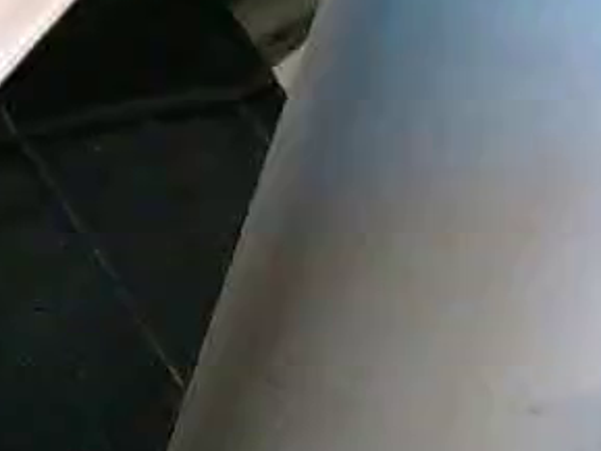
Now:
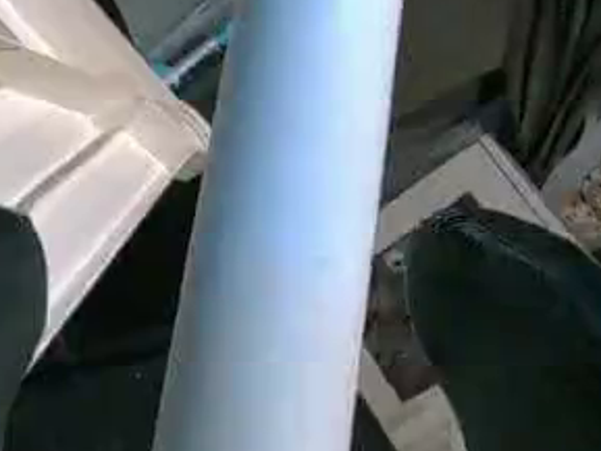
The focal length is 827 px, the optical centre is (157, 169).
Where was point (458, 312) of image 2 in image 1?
on the gripper
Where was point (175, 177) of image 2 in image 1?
out of view
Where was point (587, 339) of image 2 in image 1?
on the gripper
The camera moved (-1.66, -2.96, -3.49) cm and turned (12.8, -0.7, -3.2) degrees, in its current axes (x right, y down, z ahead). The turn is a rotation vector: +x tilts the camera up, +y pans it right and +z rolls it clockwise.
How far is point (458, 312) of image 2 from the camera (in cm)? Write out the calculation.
Match in image 1: it moves with the camera, so can't triangulate
Estimated depth ≈ 8.6 cm
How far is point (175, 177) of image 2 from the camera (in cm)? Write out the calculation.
Match in image 1: out of view, so can't triangulate
Estimated depth ≈ 60.1 cm
